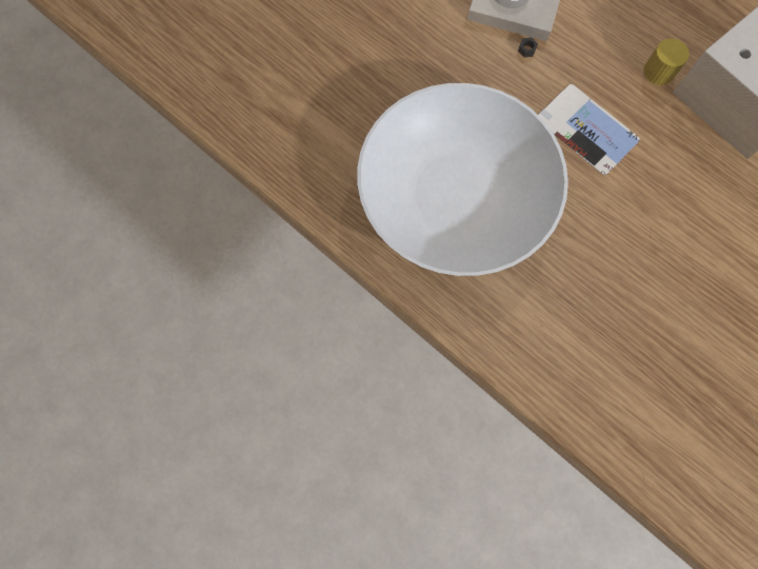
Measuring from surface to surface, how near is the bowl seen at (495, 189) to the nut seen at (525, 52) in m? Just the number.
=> 0.08
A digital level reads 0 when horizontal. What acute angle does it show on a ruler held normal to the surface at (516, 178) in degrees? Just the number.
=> 61
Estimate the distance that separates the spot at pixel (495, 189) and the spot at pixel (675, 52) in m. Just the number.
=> 0.21
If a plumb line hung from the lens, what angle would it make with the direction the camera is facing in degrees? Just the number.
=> 16
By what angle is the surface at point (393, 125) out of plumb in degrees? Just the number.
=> 36
